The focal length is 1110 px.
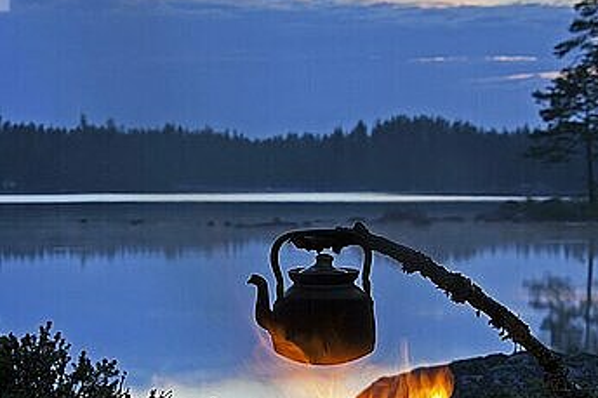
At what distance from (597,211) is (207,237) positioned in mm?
18056

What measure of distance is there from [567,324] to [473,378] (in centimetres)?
1021

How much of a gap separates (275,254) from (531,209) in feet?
166

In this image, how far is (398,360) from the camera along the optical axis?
5.79 m

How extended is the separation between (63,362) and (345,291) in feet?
5.46

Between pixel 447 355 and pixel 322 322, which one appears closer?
pixel 322 322

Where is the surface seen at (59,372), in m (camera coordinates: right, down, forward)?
(-1.21, 0.88, 5.58)

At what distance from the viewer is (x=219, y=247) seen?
4664 centimetres

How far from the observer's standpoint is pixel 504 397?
35.6ft

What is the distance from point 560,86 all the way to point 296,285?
49498 mm

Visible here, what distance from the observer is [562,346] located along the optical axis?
17.6 metres

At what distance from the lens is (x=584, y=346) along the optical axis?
59.2 ft

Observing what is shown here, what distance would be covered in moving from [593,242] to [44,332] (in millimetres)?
39104

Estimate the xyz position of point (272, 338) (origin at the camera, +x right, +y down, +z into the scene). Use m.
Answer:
(-0.12, 0.62, 4.99)

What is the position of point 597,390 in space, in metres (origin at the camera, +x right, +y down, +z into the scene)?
(2.61, 1.68, 9.80)

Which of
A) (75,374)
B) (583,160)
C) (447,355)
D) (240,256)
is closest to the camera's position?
(75,374)

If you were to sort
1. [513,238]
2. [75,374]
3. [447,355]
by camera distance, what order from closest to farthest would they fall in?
[75,374] → [447,355] → [513,238]

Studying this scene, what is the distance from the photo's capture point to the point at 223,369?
50.7 feet

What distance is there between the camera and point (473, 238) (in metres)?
49.7

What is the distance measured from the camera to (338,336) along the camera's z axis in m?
4.77

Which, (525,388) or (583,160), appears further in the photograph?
(583,160)

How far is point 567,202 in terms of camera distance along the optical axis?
5268cm

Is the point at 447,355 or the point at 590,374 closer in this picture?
the point at 590,374
